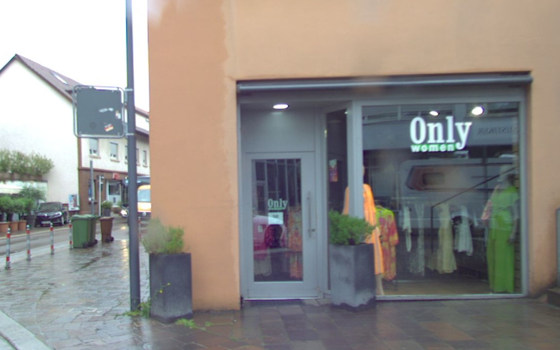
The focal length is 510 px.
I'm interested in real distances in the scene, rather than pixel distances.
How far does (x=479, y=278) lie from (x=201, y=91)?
18.5 feet

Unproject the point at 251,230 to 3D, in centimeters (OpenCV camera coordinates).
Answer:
(-41, 77, 726)

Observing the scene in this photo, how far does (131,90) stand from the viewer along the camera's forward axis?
21.3ft

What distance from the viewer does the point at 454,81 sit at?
6.83 metres

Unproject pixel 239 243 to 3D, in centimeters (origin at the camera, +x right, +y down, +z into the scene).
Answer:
(-53, 86, 658)

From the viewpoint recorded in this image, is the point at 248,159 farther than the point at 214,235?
Yes

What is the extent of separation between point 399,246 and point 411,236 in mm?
702

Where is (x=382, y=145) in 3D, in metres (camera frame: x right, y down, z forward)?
(1.28, -0.36, 6.90)

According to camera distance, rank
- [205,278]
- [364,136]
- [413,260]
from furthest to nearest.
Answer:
[413,260]
[364,136]
[205,278]

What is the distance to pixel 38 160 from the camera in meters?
32.4

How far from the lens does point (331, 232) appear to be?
6.68m

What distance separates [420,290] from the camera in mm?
8607

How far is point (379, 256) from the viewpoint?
658cm

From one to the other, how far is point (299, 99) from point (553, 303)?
3975 mm

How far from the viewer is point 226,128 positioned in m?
6.60

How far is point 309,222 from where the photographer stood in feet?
24.2

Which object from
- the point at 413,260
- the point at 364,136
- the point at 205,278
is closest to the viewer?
the point at 205,278

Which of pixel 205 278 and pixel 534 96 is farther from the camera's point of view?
pixel 534 96

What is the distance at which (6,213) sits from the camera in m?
23.8

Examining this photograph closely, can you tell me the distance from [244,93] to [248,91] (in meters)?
0.07

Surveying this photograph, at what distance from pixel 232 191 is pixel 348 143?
261 centimetres

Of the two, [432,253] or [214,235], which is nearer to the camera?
[214,235]

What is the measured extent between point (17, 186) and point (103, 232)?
1442 centimetres
